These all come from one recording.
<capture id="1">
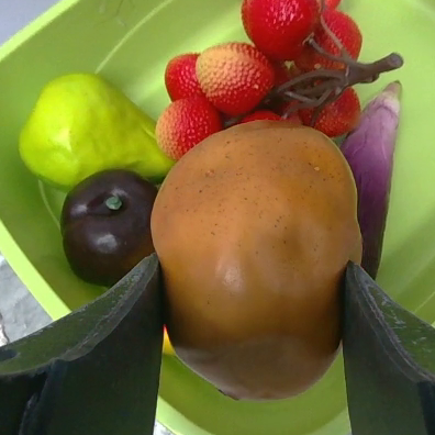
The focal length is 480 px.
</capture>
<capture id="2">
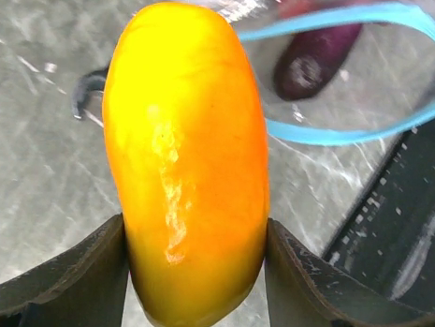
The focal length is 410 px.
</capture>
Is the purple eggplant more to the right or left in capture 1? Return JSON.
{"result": "right"}
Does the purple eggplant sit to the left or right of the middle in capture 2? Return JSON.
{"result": "right"}
